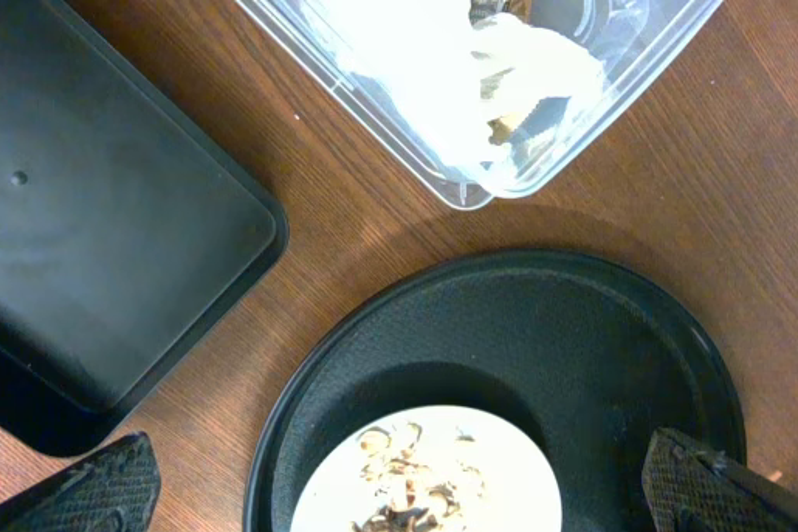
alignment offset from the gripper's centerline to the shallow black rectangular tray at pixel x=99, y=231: Left 7.0 in, down 1.2 in
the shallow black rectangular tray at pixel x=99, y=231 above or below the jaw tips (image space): Above
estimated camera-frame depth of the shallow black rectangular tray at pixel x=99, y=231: 11.4 in
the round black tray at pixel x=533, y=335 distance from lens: 13.7 in
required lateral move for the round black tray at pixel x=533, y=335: Right
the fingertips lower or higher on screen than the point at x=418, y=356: Lower
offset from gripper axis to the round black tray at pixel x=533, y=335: Right 3.5 in, down 4.5 in
